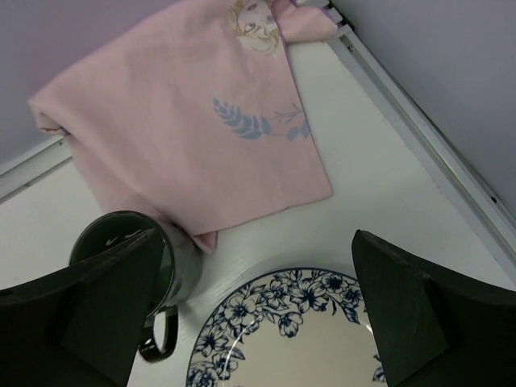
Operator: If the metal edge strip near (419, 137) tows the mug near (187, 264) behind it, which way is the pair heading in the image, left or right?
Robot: Right.
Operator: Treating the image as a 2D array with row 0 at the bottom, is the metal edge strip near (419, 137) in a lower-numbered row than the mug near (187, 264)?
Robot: No.
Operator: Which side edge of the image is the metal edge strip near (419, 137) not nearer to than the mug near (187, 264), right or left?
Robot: Left.
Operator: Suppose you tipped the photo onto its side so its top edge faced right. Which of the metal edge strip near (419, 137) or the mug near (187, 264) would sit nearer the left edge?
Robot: The mug.
